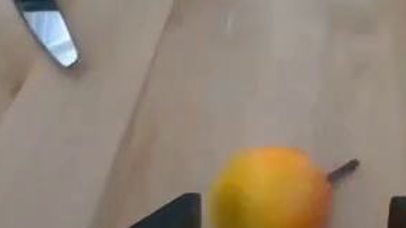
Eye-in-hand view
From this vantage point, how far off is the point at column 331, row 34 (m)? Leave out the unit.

0.180

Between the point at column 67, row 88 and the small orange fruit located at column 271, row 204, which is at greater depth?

point at column 67, row 88

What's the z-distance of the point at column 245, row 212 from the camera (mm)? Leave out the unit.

115

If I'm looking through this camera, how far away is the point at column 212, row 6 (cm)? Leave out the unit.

20.2

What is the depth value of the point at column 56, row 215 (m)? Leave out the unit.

0.141

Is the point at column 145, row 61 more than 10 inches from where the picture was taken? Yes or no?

No

